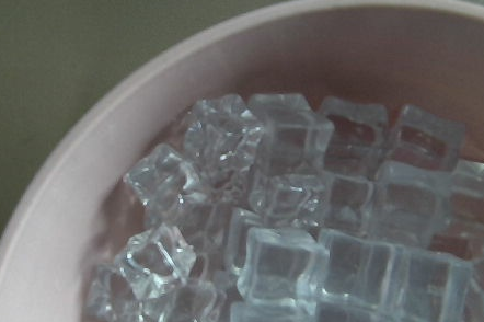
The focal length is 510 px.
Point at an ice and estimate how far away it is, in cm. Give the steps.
Pixel: (425, 140)
Opposite edges: (391, 129), (457, 151)
Size in pixels = √((457 - 391)² + (151 - 129)²) = 70 px
True size ≈ 2.4 cm
Distance = focal length × true size / size in pixels = 510 × 2.4 / 70 = 17.5 cm
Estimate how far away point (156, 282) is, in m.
0.170
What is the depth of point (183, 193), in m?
0.169
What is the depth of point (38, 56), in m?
0.216
